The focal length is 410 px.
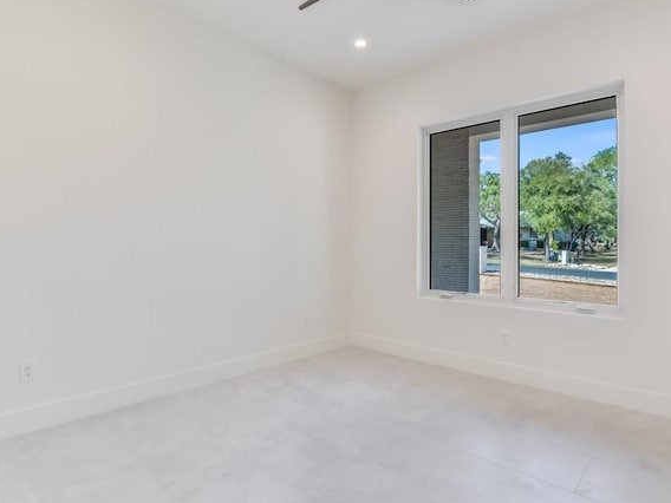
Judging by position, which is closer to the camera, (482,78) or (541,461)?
(541,461)

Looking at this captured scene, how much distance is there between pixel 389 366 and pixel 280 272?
135 cm

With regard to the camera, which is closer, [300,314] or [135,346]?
[135,346]

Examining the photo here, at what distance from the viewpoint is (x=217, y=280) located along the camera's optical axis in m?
3.46

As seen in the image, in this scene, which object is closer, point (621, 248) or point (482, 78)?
point (621, 248)

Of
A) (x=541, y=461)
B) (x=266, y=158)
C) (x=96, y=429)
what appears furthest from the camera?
(x=266, y=158)

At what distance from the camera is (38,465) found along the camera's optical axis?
2.15m

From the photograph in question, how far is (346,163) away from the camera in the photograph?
4589 mm

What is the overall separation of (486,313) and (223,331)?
2.26 m

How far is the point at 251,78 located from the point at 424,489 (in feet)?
11.1

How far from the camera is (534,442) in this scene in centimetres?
235

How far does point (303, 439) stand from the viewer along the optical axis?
240cm

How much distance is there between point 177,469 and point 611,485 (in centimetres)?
209

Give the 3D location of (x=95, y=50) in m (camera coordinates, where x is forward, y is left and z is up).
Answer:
(2.76, 1.61, 1.35)

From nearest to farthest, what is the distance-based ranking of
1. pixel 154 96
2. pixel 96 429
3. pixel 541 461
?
1. pixel 541 461
2. pixel 96 429
3. pixel 154 96

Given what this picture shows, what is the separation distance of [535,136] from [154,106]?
120 inches

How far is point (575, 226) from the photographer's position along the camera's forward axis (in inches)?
125

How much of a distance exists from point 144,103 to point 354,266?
8.52 feet

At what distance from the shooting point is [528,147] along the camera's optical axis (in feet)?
11.3

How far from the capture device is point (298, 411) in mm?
2801

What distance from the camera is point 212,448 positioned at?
7.54 ft

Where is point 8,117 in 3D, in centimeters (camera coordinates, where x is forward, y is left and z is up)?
(245, 192, 79)

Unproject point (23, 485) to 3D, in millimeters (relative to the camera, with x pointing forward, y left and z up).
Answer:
(1969, 1451, -1089)
